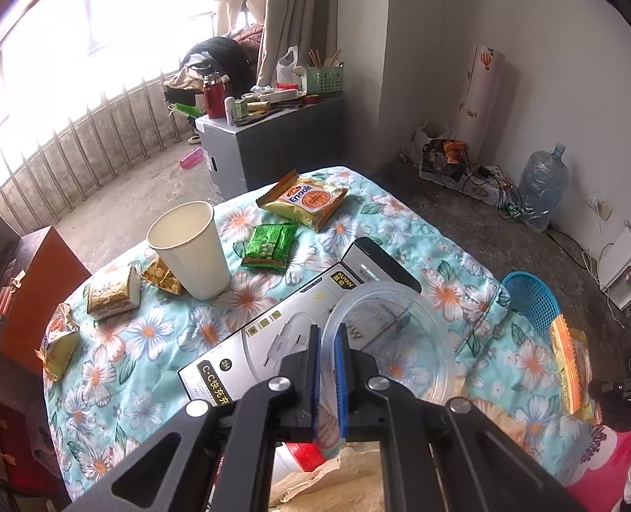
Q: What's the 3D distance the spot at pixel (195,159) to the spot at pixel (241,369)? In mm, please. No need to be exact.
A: 1591
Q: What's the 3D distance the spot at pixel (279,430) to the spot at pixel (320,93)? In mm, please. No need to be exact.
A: 1171
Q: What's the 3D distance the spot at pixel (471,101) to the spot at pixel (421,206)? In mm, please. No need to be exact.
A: 640
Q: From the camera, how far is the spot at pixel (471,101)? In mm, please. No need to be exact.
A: 967
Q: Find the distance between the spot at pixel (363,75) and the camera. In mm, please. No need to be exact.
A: 968
